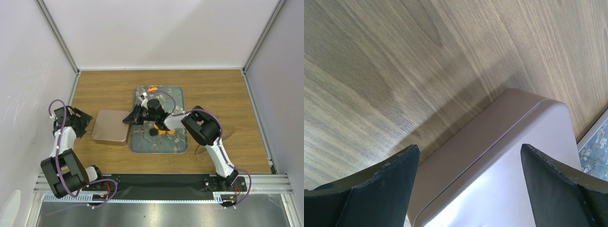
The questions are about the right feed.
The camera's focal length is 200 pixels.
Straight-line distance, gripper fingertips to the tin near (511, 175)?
approximately 5.8 cm
